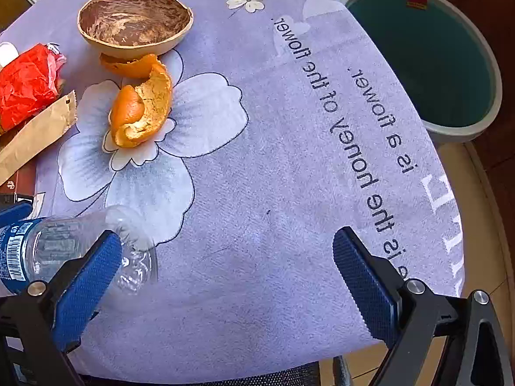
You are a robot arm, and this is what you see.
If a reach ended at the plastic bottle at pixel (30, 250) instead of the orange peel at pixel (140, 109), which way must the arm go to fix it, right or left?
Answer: right
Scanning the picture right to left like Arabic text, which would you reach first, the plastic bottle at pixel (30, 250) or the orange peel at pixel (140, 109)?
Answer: the orange peel
